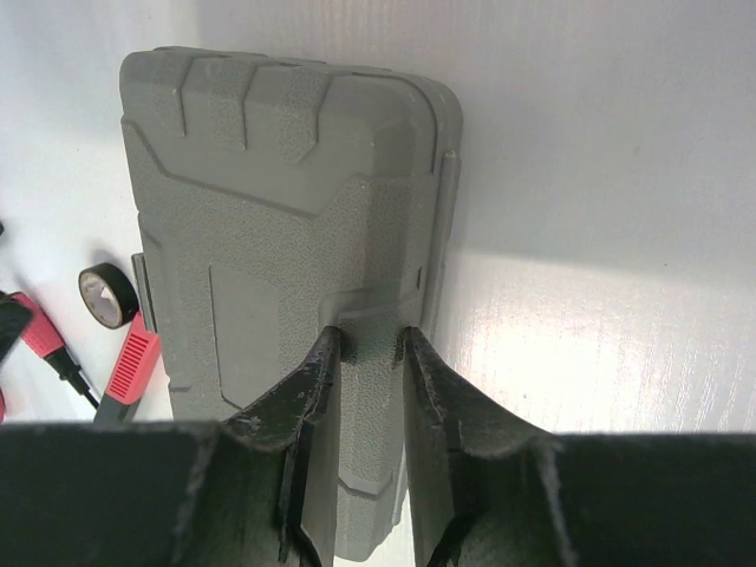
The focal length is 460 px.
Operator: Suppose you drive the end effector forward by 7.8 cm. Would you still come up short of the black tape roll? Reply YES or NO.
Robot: YES
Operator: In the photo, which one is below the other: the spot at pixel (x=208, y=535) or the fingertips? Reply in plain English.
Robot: In the photo, the spot at pixel (x=208, y=535) is below the fingertips.
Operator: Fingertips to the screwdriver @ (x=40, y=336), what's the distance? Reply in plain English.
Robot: Around 35.2 cm to the screwdriver @ (x=40, y=336).
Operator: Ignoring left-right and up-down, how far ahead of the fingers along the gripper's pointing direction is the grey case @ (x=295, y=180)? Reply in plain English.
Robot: 2.7 cm.
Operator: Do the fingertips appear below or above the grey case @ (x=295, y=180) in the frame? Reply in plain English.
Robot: In the frame, the fingertips are below the grey case @ (x=295, y=180).
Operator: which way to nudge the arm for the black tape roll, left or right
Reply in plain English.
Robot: From what I can see, left.
